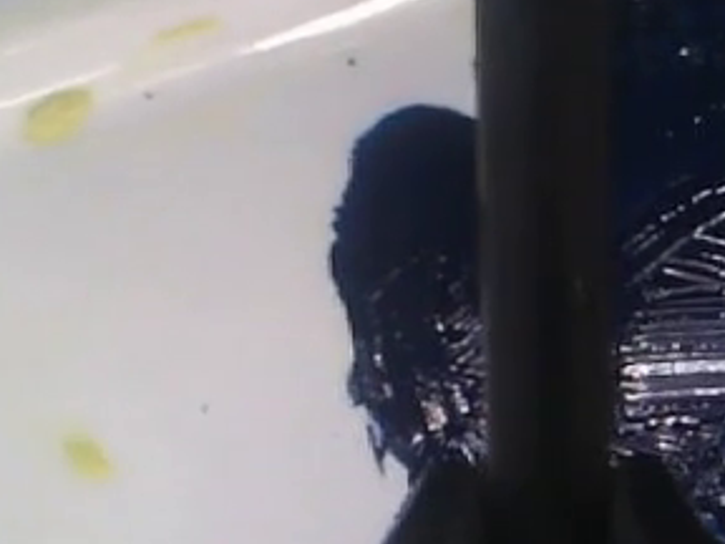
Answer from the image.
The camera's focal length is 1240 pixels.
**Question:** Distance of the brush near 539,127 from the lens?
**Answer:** approximately 9.2 cm

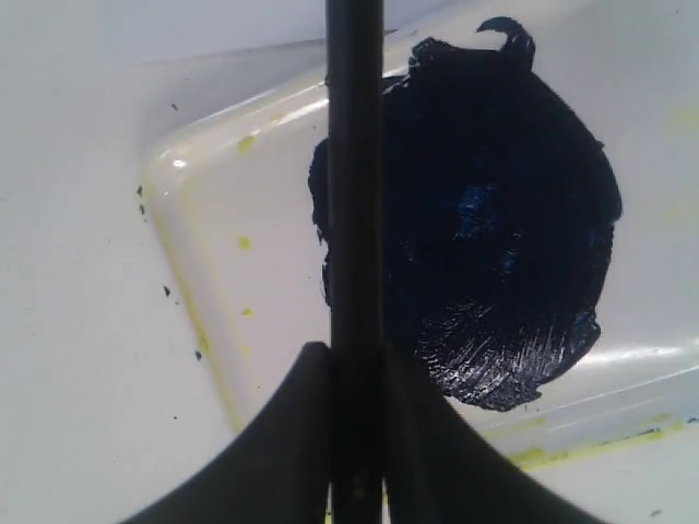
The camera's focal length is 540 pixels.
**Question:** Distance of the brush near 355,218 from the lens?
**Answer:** approximately 9.7 cm

